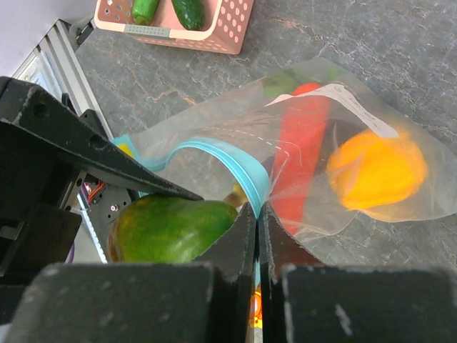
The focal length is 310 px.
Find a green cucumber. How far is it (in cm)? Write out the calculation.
Location: (188, 18)
Edge pixels: (176, 15), (203, 15)
Size in pixels = 203 - 176 = 27 px
Real size ~ 3.8 cm
Depth = focal length * real size / size in pixels = 310 * 3.8 / 27 = 43.6 cm
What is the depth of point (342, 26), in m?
0.378
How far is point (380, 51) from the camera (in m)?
0.359
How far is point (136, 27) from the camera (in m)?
0.400
